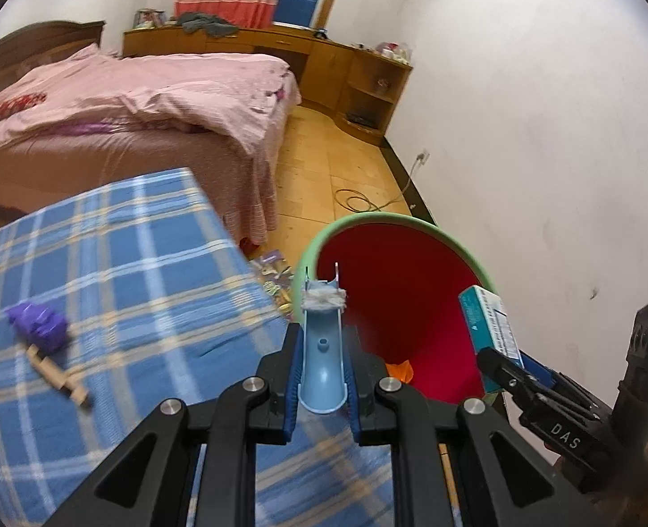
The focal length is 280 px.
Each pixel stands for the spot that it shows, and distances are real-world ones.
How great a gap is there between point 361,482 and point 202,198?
0.322 m

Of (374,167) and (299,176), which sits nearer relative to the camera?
(299,176)

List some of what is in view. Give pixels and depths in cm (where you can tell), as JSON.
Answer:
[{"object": "purple wrapper", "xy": [39, 326]}, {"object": "blue plaid tablecloth", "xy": [127, 256], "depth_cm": 21.2}]

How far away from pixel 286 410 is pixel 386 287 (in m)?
0.318

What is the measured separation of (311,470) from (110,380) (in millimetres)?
151

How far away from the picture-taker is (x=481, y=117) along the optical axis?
0.997 m

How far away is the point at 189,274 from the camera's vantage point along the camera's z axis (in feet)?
0.725

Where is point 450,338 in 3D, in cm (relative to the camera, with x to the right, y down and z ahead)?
(17.1, 10.1, 33.5)

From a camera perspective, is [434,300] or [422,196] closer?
[434,300]

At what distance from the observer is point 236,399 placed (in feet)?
0.229

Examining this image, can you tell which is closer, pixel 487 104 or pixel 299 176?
pixel 487 104

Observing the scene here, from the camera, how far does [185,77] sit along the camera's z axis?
88.8 centimetres

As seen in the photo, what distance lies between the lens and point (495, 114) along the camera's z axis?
90.1cm

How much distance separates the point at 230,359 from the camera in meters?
0.181

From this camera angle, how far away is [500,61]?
0.805 meters

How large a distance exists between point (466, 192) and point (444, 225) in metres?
0.204

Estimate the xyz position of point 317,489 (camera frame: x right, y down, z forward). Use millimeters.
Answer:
(-4, 143, 130)

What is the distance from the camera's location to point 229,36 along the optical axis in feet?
6.584
